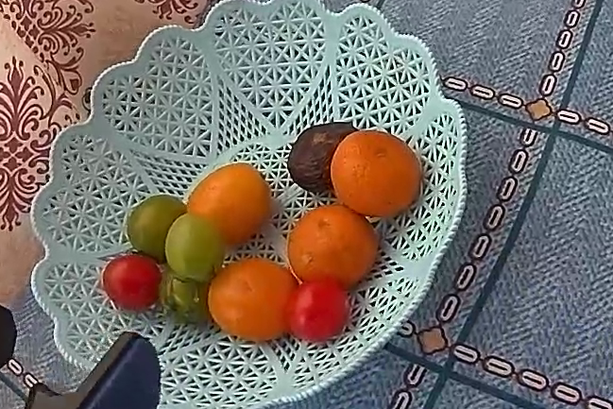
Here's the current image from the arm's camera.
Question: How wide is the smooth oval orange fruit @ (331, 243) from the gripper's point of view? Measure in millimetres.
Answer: About 39 millimetres.

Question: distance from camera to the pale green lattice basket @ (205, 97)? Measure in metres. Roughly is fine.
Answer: About 0.32 metres.

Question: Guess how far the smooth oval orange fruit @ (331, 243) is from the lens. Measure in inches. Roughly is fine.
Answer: About 10 inches.

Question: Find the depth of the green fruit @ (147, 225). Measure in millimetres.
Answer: About 269 millimetres.

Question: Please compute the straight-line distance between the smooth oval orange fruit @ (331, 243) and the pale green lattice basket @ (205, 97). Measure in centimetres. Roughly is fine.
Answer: About 13 centimetres.

